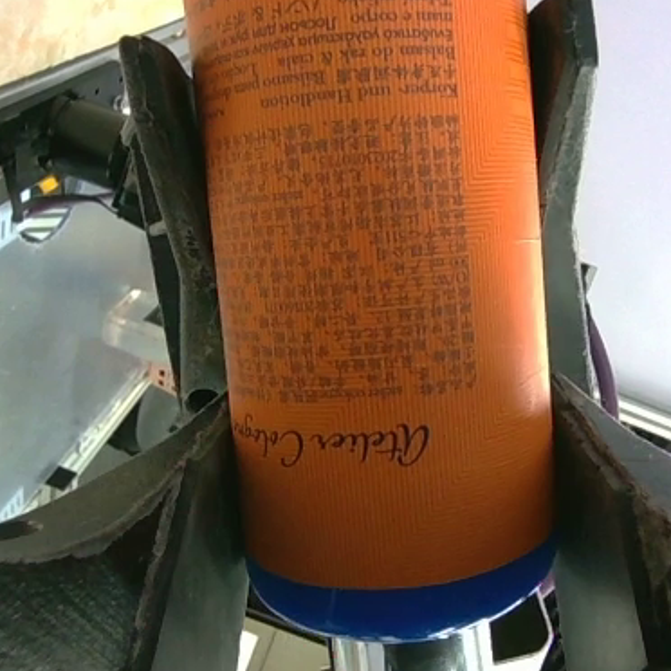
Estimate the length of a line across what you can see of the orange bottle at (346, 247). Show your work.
Real size ≈ 4.9 cm
Opposite edges: (215, 256), (539, 236)
Apparent size = √((539 - 215)² + (256 - 236)²) = 325 px
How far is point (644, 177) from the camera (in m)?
0.811
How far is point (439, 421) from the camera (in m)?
0.097
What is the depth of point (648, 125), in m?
0.778
